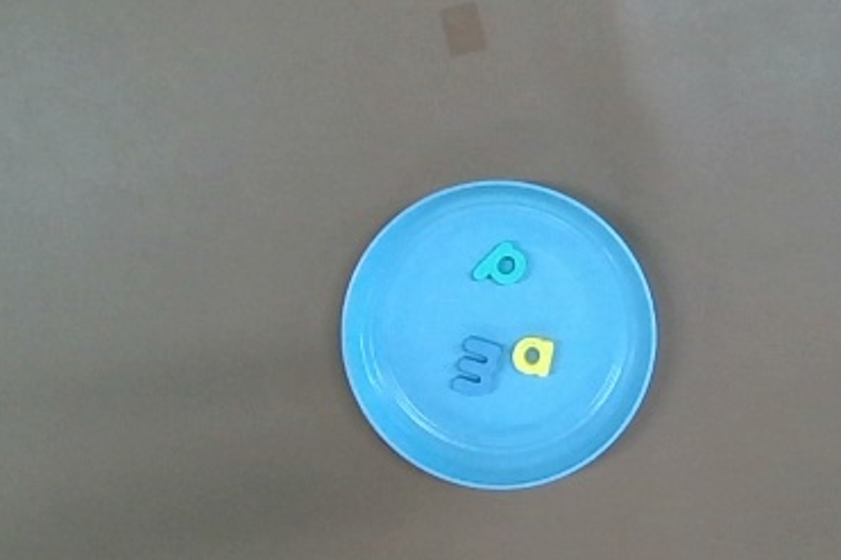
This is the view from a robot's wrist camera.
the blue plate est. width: 20 cm
